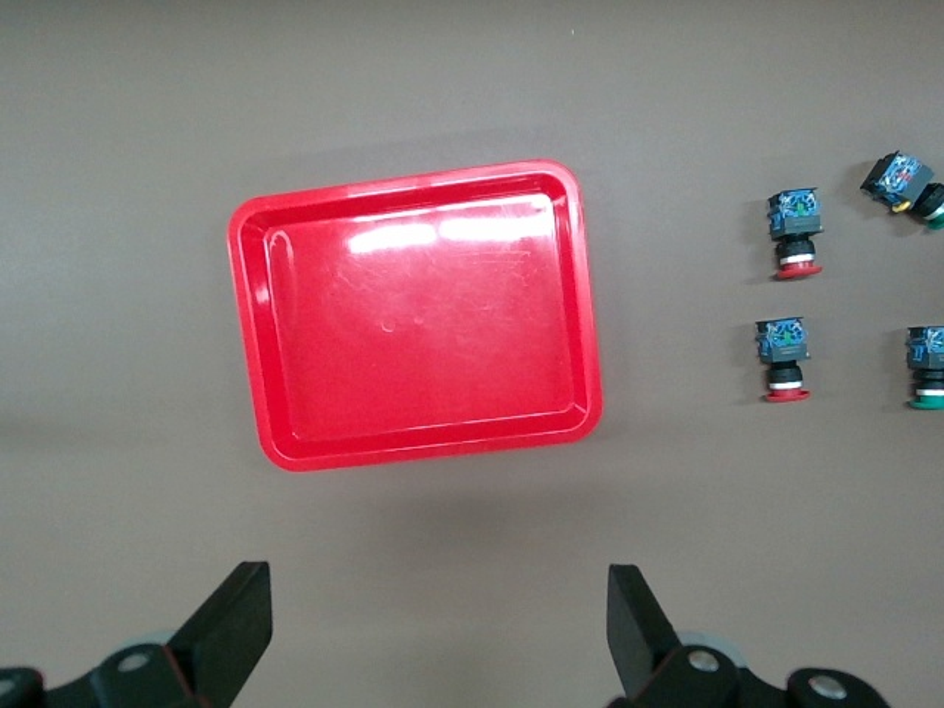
* **the red tray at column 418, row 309 side relative to gripper (left/right):** left
* **approach-axis distance from the fingertips to the red tray:** 16.0 inches
